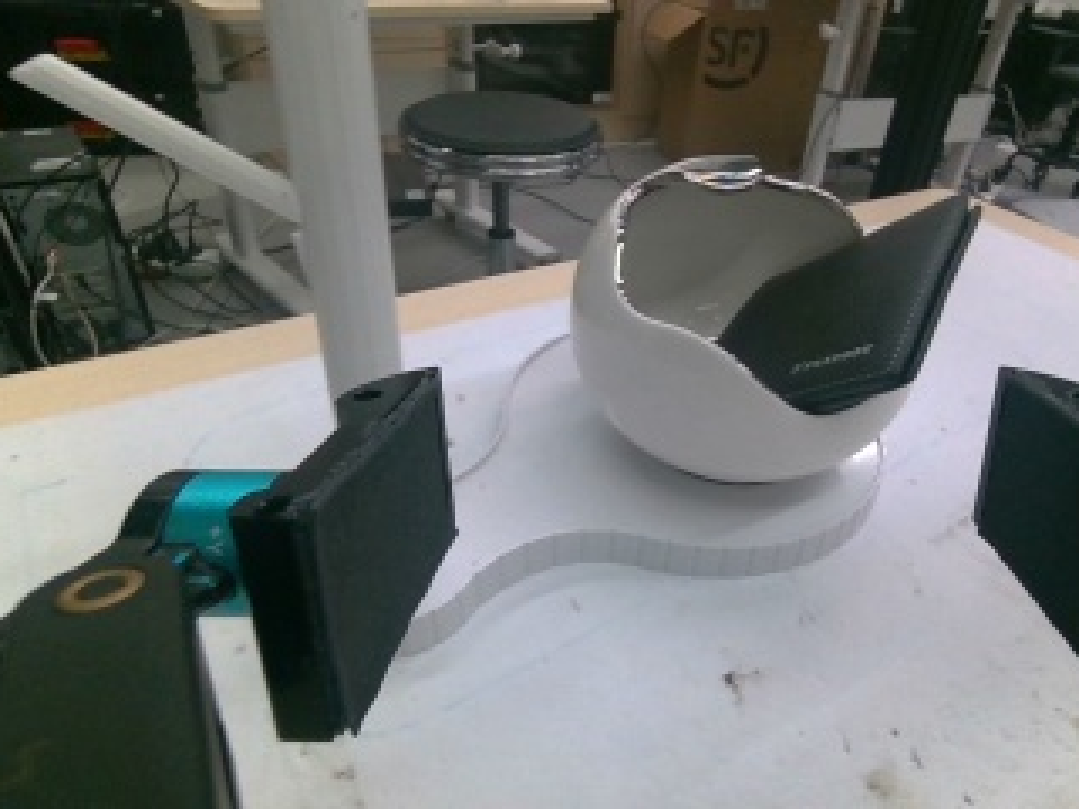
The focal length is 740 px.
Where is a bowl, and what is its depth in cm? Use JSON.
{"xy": [679, 389], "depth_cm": 24.0}
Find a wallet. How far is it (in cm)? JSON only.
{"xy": [854, 311], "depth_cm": 25.1}
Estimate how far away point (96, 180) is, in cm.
127.5
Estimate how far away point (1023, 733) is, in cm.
22.9
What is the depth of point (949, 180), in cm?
265.7
